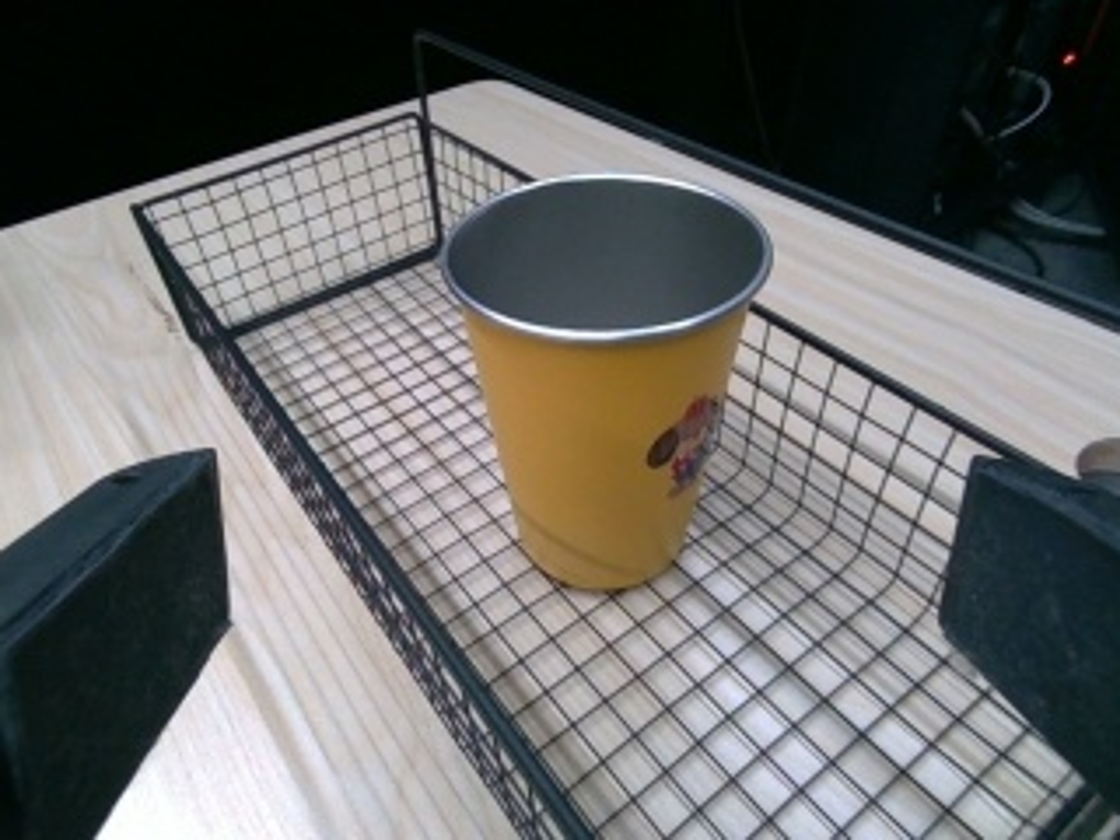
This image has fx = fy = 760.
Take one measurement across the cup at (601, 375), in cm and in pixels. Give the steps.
Real size ≈ 7.0 cm
Endpoints: (472, 336), (719, 412)
Size in the image = √((719 − 472)² + (412 − 336)²) = 258 px
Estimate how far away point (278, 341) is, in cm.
38.0
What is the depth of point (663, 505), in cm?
22.4
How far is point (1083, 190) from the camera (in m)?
1.755
